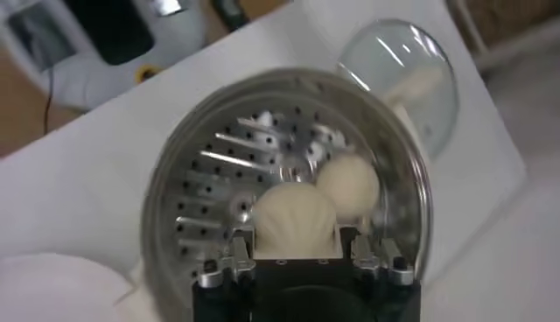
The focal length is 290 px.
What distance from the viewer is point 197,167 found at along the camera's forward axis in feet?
1.011

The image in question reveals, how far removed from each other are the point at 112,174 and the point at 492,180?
72.0 centimetres

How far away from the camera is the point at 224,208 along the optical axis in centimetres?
31.6

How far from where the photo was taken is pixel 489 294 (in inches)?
20.02

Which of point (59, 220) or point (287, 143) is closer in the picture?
point (287, 143)

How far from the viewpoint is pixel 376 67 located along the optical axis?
55.2 centimetres

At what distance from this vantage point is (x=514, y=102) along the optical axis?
1.009 m

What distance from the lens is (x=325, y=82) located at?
288 millimetres

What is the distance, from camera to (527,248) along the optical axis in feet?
1.800

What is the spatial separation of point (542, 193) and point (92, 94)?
119.4 cm

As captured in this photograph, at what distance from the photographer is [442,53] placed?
599 mm

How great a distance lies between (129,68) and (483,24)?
1.863 metres

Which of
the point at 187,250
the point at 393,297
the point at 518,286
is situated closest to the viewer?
the point at 393,297

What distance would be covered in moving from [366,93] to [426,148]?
34.1 cm

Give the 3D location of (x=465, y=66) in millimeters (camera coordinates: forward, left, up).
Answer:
(615, -391, 210)

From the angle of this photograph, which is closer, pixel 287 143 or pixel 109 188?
pixel 287 143

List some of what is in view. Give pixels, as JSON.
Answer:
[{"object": "baozi", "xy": [295, 220]}]

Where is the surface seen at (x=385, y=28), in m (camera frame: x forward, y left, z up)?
(0.563, -0.200, 0.265)
